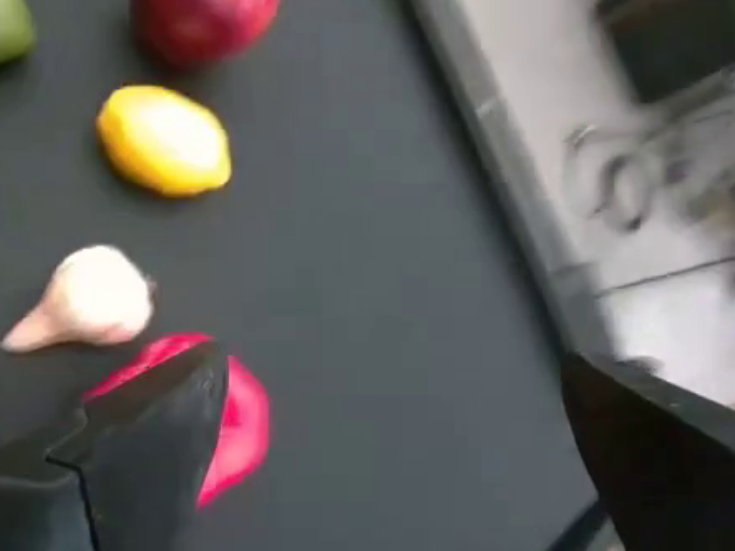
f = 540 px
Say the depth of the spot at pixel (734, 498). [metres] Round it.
0.07 m
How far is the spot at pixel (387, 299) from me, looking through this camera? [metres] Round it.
0.38 m
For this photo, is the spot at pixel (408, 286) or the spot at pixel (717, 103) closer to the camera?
The spot at pixel (408, 286)
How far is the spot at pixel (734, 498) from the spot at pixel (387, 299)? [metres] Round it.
0.31 m
